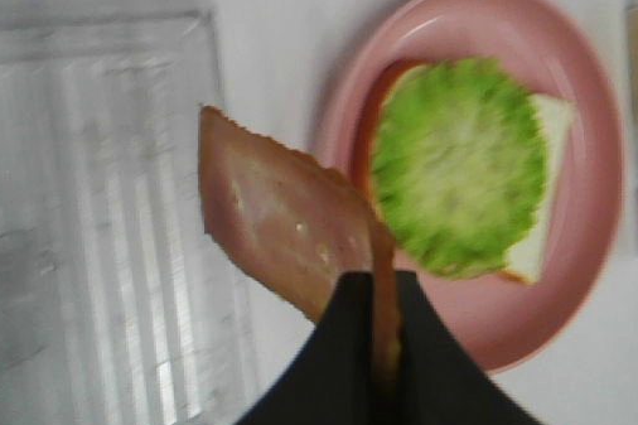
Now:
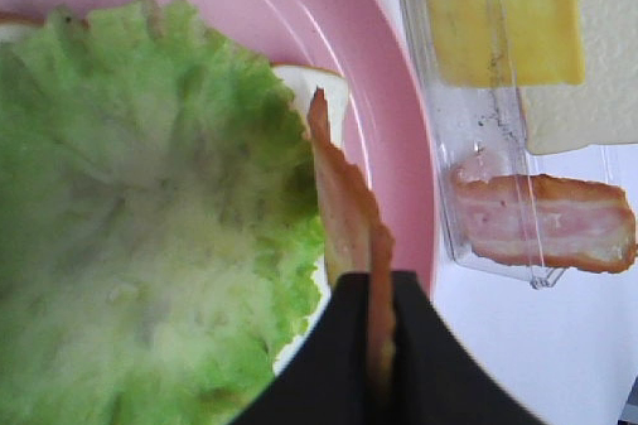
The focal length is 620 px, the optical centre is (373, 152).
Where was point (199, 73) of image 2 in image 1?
[492, 93]
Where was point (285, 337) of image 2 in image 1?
[511, 239]
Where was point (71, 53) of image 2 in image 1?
[442, 79]
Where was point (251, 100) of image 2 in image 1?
[514, 109]
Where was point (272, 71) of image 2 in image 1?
[529, 96]
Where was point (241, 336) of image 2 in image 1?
[492, 228]
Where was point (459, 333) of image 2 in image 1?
out of view
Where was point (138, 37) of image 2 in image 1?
[472, 72]
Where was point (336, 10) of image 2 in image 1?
[571, 66]
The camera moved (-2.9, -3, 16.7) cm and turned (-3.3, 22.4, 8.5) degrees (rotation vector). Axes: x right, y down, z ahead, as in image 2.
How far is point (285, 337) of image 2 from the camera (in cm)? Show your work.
Match in image 1: (511, 239)
Lens distortion: small
Without the rotation = (511, 239) rotated by (3.3, -22.4, -8.5) degrees = (275, 199)
Disparity in y = 199 - 337 = -138 px
Pixels from centre = 199 - 152 = 47 px
Depth = (focal length * move down - pixels from centre * move ahead) / disparity = (620 * (-3) - 47 * 16.7) / (-138) = (-1860 - 784.9) / (-138) = -2644.9 / (-138) = 19.2 cm
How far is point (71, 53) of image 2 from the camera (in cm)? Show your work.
Match in image 1: (442, 79)
Lens distortion: small
Without the rotation = (442, 79) rotated by (3.3, -22.4, -8.5) degrees = (180, 48)
Disparity in x = 180 - 71 = 109 px
Pixels from centre = 180 - 373 = -193 px
Depth = (focal length * move right - pixels from centre * move ahead) / disparity = (620 * (-2.9) - (-193) * 16.7) / 109 = (-1798 - (-3223.1)) / 109 = 1425.1 / 109 = 13.1 cm
